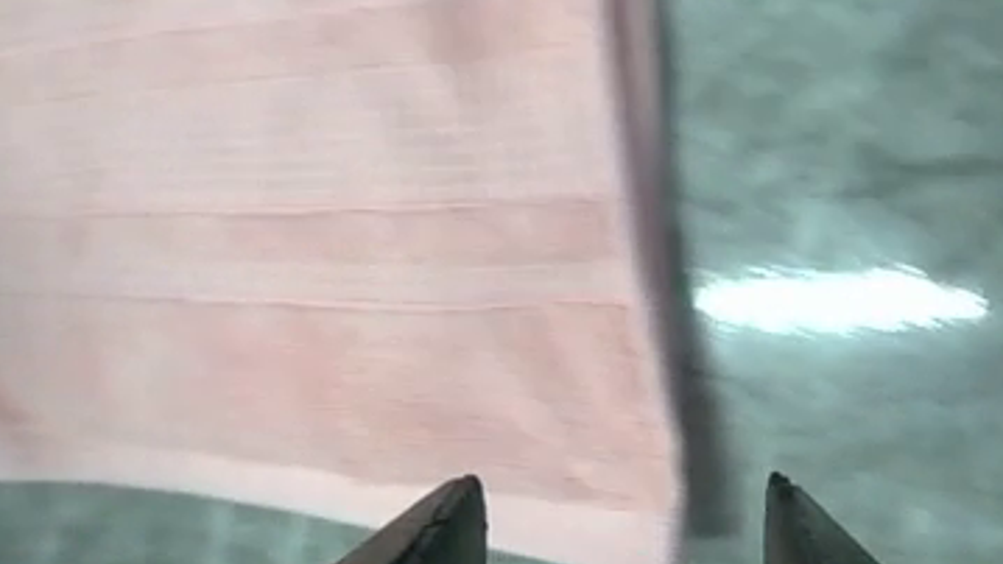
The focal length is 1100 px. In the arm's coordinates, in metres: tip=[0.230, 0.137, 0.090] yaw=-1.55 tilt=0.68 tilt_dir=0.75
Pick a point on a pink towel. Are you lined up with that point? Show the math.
Pink towel: pixel (205, 141)
Going straight down, the gripper lands at: (833, 330)
Gap right in the image ≈ -0.165 m
Gap up in the image ≈ 0.023 m
Image right, in the arm's axes = (cos(yaw), sin(yaw)) = (cos(-1.55), sin(-1.55)) = (0.021, -1.000)
Image up, in the arm's axes = (-sin(yaw), cos(yaw)) = (1.000, 0.021)
Move = gap right · image right + gap up · image up = -0.165 · (0.021, -1.000) + 0.023 · (1.000, 0.021) = (0.020, 0.165) m
New position = tip + move = (0.230, 0.137) + (0.020, 0.165) = (0.250, 0.302) m
Distance to move = √(0.020² + 0.165²) = 0.166 m
Lined up (within 0.02 m)? 0.166 ≥ 0.02, so no
